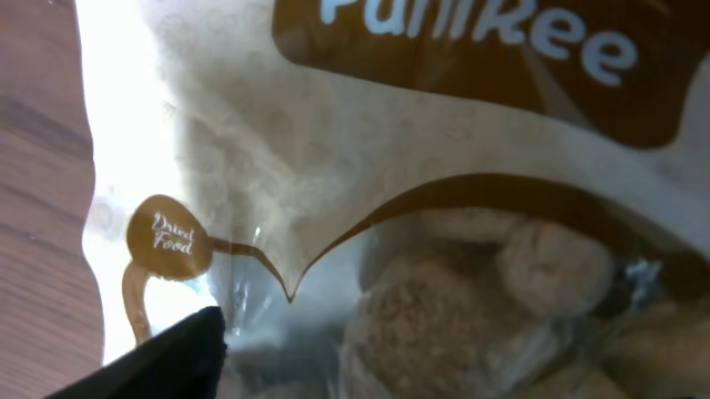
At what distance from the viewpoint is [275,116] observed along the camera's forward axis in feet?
0.264

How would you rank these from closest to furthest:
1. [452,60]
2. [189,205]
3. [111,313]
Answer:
[452,60] < [189,205] < [111,313]

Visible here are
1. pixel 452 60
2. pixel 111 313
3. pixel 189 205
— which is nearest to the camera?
pixel 452 60

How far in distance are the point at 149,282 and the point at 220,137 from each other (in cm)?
5.1

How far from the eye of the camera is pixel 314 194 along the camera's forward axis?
0.087 meters

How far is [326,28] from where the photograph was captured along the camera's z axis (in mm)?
70

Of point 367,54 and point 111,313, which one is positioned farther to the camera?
point 111,313

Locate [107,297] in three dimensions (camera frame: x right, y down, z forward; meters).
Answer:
(-0.077, 0.030, 0.109)

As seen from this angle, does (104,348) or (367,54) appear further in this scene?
(104,348)

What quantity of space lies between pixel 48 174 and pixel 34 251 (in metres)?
0.028

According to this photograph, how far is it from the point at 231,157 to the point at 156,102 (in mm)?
21

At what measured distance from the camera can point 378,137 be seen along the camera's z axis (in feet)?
0.258

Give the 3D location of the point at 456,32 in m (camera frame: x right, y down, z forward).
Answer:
(0.019, -0.031, 0.067)

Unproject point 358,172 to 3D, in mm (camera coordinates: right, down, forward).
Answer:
(0, -6, 83)

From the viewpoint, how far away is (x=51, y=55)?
3.21 inches

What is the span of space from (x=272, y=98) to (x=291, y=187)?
0.070 ft

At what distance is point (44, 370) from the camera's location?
128 mm

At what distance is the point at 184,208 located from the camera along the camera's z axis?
0.300 ft

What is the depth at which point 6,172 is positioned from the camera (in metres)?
0.096

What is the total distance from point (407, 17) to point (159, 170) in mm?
68

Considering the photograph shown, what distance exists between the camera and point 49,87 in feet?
0.278

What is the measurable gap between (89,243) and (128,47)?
0.192 ft

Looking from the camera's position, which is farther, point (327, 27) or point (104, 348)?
point (104, 348)
